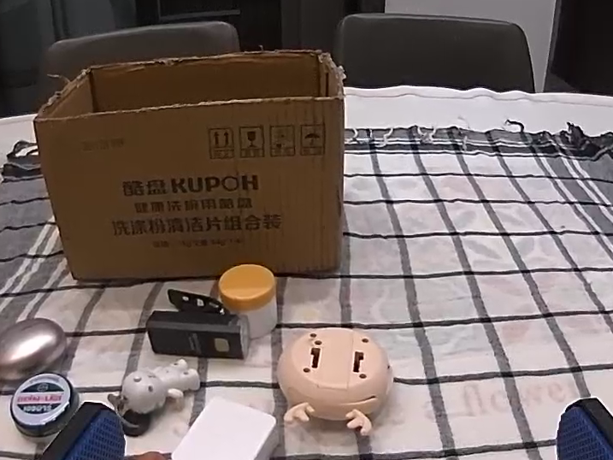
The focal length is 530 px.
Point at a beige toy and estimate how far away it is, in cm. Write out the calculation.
Position in the image: (337, 375)
Endpoints: (277, 369), (390, 388)
Apparent size = √((390 - 277)² + (388 - 369)²) = 115 px
Real size ≈ 6.8 cm
Depth = focal length × real size / apparent size = 530 × 6.8 / 115 = 31.3 cm
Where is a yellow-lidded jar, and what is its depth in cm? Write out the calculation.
Position in the image: (247, 298)
Endpoints: (247, 264), (247, 342)
Apparent size = 342 - 264 = 78 px
Real size ≈ 5.5 cm
Depth = focal length × real size / apparent size = 530 × 5.5 / 78 = 37.4 cm
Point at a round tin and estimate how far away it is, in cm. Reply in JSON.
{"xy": [42, 405], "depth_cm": 28.9}
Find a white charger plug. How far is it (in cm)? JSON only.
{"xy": [224, 454], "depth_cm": 26.8}
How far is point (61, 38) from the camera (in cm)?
152.6
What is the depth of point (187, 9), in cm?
313.2
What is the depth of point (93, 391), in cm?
32.5
